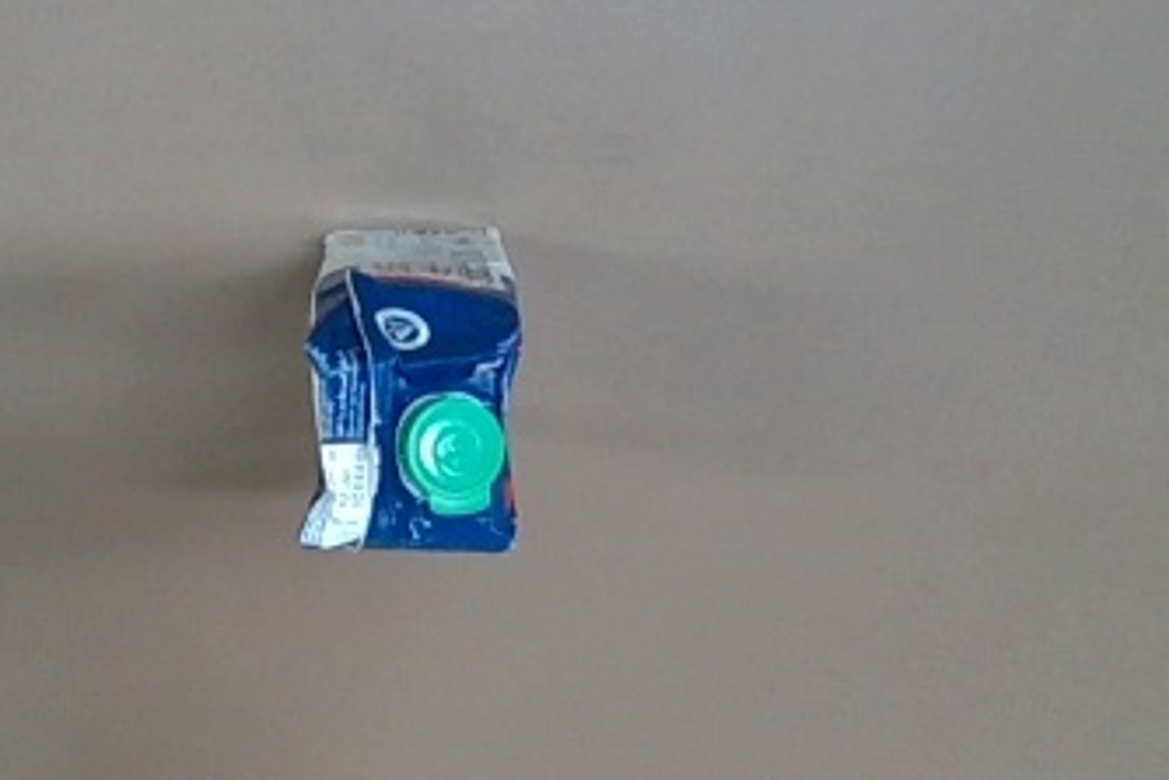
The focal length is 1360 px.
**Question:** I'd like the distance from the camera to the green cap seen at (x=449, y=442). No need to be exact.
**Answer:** Approximately 40 cm

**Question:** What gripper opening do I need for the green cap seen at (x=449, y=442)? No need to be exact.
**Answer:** Approximately 3 cm

